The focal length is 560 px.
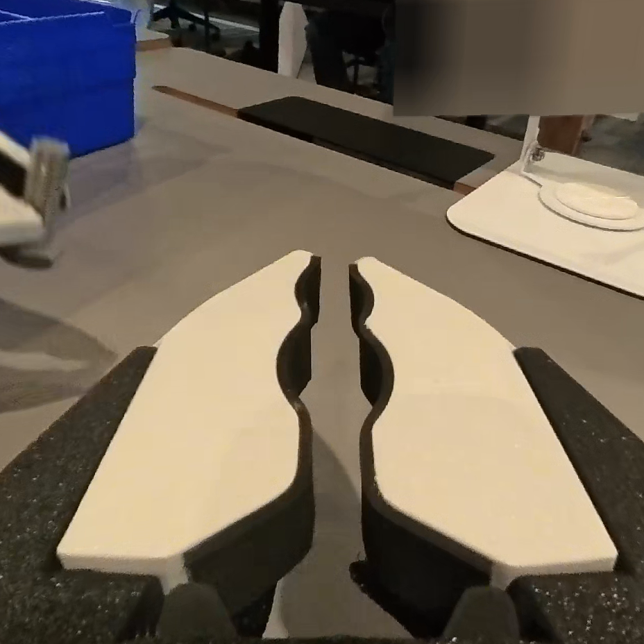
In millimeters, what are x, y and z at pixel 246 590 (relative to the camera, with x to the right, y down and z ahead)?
(-9, 34, 72)

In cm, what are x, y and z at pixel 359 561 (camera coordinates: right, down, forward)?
(1.3, 7.9, 18.9)

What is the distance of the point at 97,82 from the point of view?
431 mm

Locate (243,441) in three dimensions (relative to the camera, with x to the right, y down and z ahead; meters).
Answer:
(-0.010, 0.016, 0.078)

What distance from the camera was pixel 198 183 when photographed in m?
0.427

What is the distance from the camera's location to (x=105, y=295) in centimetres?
30.2

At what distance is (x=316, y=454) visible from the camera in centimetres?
22.4

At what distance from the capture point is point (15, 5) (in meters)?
0.501

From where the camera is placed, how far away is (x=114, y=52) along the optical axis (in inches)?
16.91

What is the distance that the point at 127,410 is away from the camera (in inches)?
3.28

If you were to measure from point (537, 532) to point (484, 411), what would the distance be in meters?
0.020

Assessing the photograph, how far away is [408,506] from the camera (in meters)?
0.069

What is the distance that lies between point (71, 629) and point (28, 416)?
0.196 meters

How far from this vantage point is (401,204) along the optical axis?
0.422 metres
